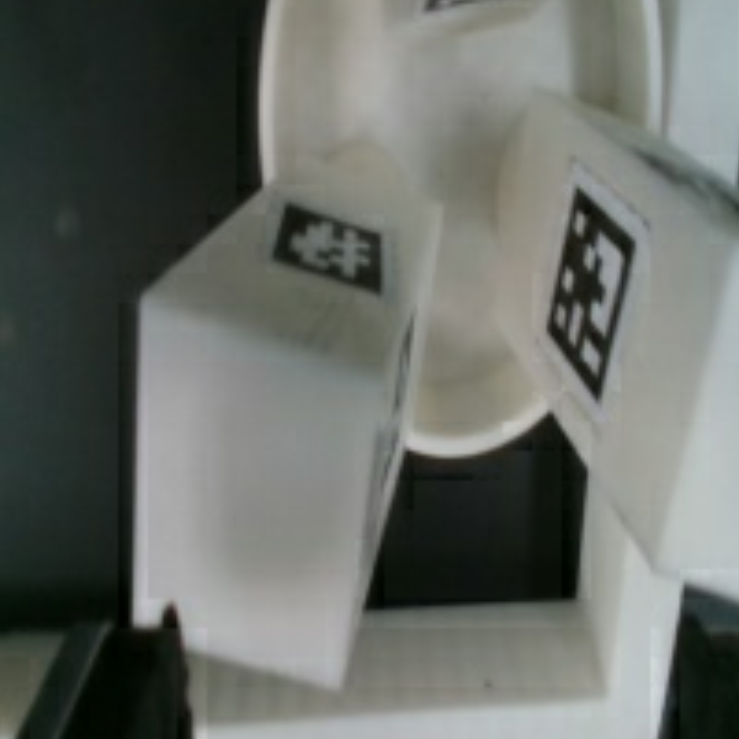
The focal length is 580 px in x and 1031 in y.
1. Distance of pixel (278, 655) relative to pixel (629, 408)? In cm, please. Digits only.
7.0
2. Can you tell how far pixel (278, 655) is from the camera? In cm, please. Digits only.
9.8
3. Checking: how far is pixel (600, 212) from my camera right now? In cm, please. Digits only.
12.0
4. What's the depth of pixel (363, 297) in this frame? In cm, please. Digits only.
10.2
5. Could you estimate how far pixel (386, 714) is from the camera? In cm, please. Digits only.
18.8
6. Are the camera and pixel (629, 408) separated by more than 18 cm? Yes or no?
No.
